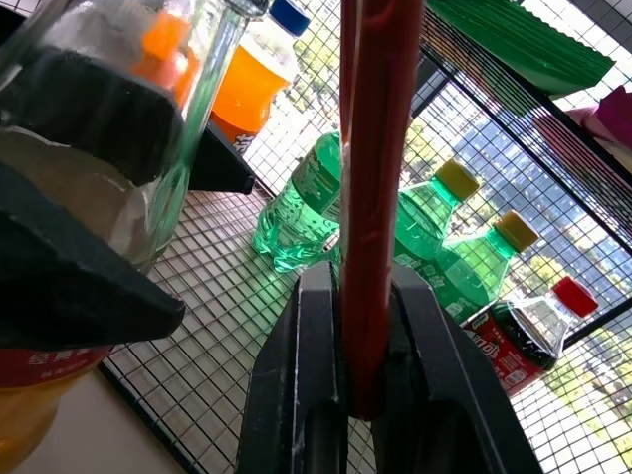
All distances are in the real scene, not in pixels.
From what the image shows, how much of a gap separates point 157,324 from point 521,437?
5.7 centimetres

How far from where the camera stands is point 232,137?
0.320 meters

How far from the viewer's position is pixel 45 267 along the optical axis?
2.16 inches

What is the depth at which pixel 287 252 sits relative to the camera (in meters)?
0.324

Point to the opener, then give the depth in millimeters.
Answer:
(375,197), 56 millimeters

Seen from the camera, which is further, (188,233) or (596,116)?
(188,233)

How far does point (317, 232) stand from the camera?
31.0 centimetres

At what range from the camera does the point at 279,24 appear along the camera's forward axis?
0.939 ft

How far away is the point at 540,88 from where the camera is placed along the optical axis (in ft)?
0.549

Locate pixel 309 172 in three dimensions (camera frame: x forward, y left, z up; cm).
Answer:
(29.2, 0.5, 4.8)

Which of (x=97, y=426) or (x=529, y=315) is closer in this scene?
(x=97, y=426)

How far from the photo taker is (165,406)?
186 mm

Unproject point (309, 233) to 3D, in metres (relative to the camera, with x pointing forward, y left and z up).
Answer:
(0.311, 0.005, 0.003)

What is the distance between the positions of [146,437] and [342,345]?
151mm

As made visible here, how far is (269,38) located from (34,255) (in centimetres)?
28.0

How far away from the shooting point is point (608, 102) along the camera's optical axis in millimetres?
139

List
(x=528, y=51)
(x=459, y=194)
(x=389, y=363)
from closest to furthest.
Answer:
(x=389, y=363), (x=528, y=51), (x=459, y=194)

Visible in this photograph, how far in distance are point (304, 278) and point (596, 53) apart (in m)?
0.140
